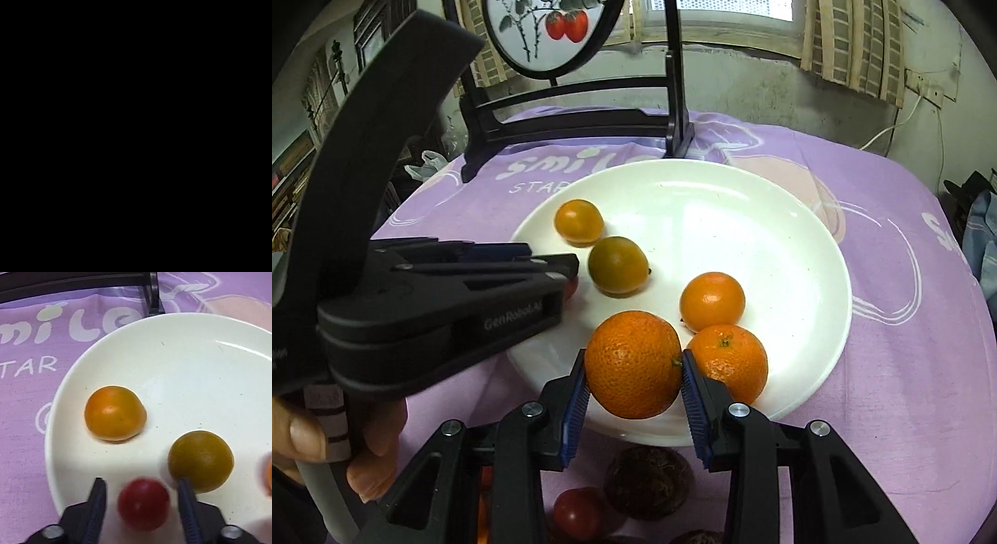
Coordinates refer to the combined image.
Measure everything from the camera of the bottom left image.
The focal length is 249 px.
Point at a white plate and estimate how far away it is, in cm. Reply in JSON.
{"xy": [226, 352], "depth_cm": 22.2}
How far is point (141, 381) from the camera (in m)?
0.20
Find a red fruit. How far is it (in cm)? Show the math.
Location: (144, 504)
Opposite edges: (117, 505), (170, 505)
Size in the image = 170 - 117 = 53 px
Actual size ≈ 2.9 cm
Depth = focal length × actual size / size in the image = 249 × 2.9 / 53 = 13.6 cm
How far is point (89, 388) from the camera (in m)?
0.18
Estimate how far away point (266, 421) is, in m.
0.19
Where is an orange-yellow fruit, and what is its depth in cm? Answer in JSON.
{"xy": [115, 413], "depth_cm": 15.3}
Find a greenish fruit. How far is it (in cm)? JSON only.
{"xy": [200, 460], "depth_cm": 13.5}
